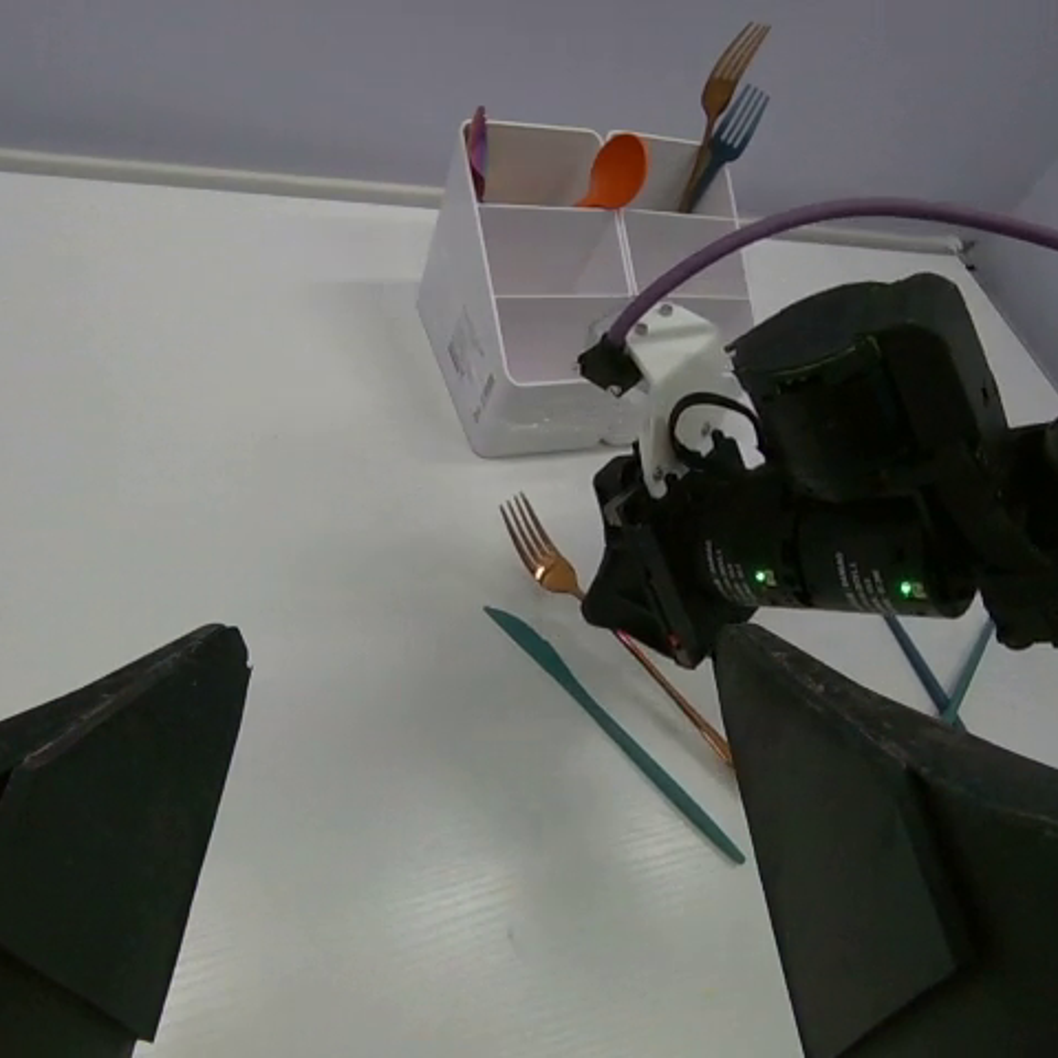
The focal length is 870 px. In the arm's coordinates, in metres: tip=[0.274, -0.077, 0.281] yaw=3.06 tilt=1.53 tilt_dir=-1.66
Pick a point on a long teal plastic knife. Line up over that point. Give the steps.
Long teal plastic knife: pixel (510, 622)
Going straight down, the gripper lands at: (306, 950)
Offset right in the image ~ 0.088 m
Offset up in the image ~ 0.173 m
Image right, in the arm's axes = (cos(yaw), sin(yaw)) = (cos(3.06), sin(3.06)) = (-0.997, 0.082)
Image up, in the arm's axes = (-sin(yaw), cos(yaw)) = (-0.082, -0.997)
Move = offset right * image right + offset up * image up = 0.088 * (-0.997, 0.082) + 0.173 * (-0.082, -0.997) = (-0.102, -0.165) m
Target = tip + move = (0.274, -0.077) + (-0.102, -0.165) = (0.172, -0.242) m
Length of the move = sqrt((-0.102)**2 + (-0.165)**2) = 0.194 m
Lined up already (within 0.02 m)? 0.194 >= 0.02, so no
